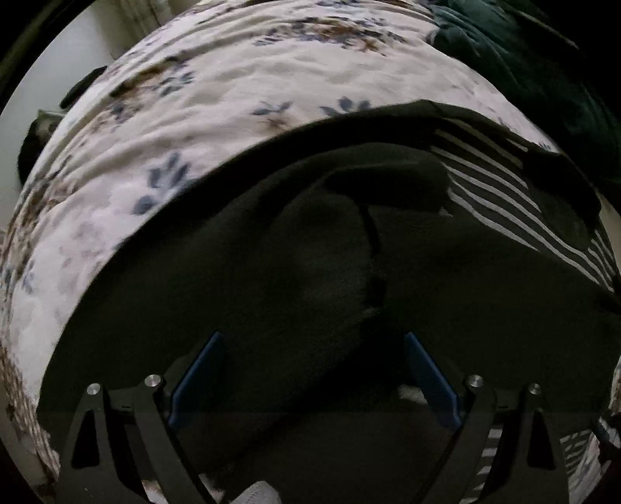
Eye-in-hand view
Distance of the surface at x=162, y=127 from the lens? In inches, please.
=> 6.7 inches
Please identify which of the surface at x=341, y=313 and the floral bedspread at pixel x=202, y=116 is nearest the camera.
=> The surface at x=341, y=313
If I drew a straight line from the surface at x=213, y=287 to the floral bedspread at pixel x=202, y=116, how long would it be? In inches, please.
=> 6.3 inches
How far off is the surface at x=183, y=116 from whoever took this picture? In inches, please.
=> 6.8 inches
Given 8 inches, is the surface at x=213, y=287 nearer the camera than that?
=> Yes
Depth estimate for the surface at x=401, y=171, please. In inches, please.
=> 5.1 inches
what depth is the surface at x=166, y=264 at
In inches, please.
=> 5.0 inches
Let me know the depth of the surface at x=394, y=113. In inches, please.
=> 5.4 inches
